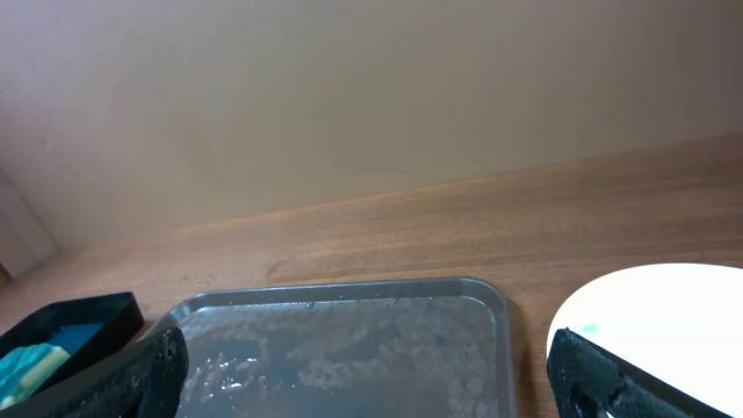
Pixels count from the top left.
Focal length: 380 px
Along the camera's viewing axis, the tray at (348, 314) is 387 millimeters out.
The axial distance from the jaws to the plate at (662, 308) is 155 millimeters.
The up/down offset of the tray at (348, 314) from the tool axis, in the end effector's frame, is 189 millimeters down.
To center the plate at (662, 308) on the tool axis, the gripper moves 221 millimeters to the right and 115 millimeters down.
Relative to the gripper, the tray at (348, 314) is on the left.
